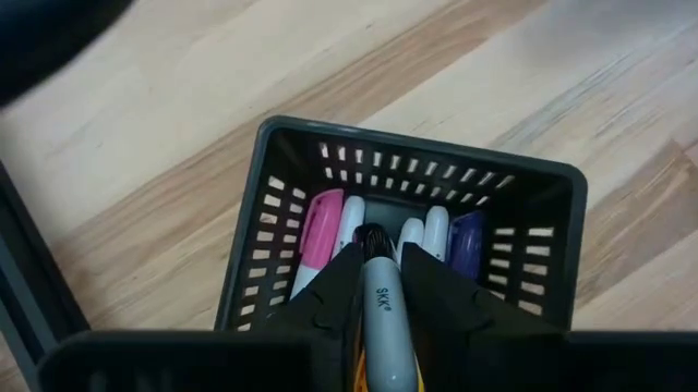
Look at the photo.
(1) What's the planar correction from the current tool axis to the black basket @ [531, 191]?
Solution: Right 5.8 cm, then up 1.3 cm.
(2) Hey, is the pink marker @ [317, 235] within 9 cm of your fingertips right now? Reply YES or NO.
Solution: YES.
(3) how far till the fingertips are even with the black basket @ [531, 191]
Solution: 3.0 cm.
